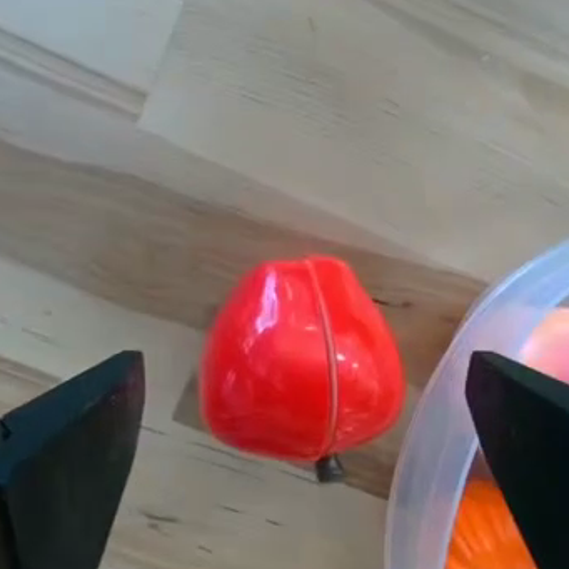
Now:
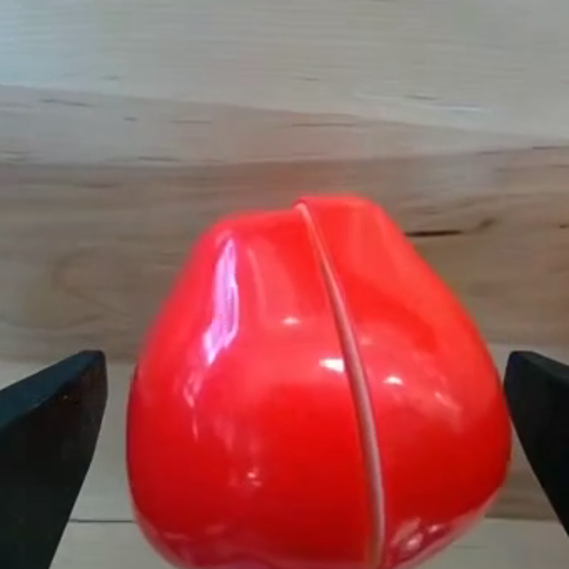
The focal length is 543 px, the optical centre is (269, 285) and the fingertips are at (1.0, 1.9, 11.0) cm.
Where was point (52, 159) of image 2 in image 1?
[175, 188]
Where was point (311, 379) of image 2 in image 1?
[309, 354]
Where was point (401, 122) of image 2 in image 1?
[363, 227]
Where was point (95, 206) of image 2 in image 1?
[190, 222]
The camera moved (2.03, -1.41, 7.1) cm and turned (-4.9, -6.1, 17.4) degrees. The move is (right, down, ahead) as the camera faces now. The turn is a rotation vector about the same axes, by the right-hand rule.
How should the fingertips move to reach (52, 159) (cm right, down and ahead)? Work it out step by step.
Same point in image 1: (175, 188)
Lens distortion: small
Without the rotation = (175, 188) rotated by (4.9, 6.1, -17.4) degrees = (200, 166)
Parallax in x = 200 − 52 = 148 px
Pixels from centre = 200 − 269 = -69 px
Depth = (focal length × move right − pixels from centre × move ahead) ÷ parallax = (543 × 2.03 − (-69) × 7.1) ÷ 148 = (1102.29 − (-489.9)) ÷ 148 = 1592.19 ÷ 148 = 10.8 cm
Right of the camera = (x − centre x) × depth ÷ focal length = (52 − 269) × 10.8 ÷ 543 = -4.3 cm
Down from the camera = (y − centre y) × depth ÷ focal length = (159 − 285) × 10.8 ÷ 543 = -2.5 cm
From the fingertips = (right, down, depth) − fingertips = (-4.3, -2.5, 10.8) − (1.0, 1.9, 11.0) = (-5.3, -4.4, -0.2) cm
Would the fingertips close on that exact spot? no
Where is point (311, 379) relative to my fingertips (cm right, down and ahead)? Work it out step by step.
Same point in image 1: (309, 354)
Lens distortion: small
Without the rotation = (309, 354) rotated by (4.9, 6.1, -17.4) degrees = (379, 285)
Parallax in y = 285 − 379 = -94 px
Pixels from centre = 285 − 285 = 0 px
Depth = (focal length × move down − pixels from centre × move ahead) ÷ parallax = (543 × (-1.41) − 0 × 7.1) ÷ (-94) = (-765.63 − 0) ÷ (-94) = -765.63 ÷ (-94) = 8.1 cm
Right of the camera = (x − centre x) × depth ÷ focal length = (311 − 269) × 8.1 ÷ 543 = 0.6 cm
Down from the camera = (y − centre y) × depth ÷ focal length = (379 − 285) × 8.1 ÷ 543 = 1.4 cm
From the fingertips = (right, down, depth) − fingertips = (0.6, 1.4, 8.1) − (1.0, 1.9, 11.0) = (-0.4, -0.5, -2.9) cm
Would the fingertips close on that exact spot? maybe
